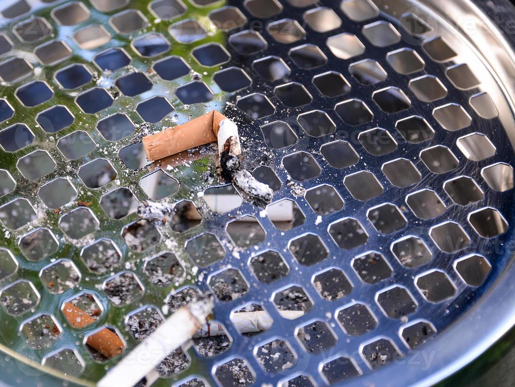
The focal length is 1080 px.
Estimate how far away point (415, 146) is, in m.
0.304
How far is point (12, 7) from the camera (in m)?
0.338
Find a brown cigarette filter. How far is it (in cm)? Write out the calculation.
Pixel: (183, 136)
Endpoints: (144, 151), (225, 117)
Size in the image = √((225 - 144)² + (151 - 117)²) = 88 px
True size ≈ 2.4 cm
Depth = focal length · true size / size in the image = 1080 · 2.4 / 88 = 29.5 cm
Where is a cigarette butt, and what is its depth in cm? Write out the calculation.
Pixel: (236, 201)
Endpoints: (187, 212), (293, 211)
Size in the image = √((293 - 187)² + (212 - 211)²) = 106 px
True size ≈ 2.9 cm
Depth = focal length · true size / size in the image = 1080 · 2.9 / 106 = 29.5 cm
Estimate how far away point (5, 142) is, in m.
0.306
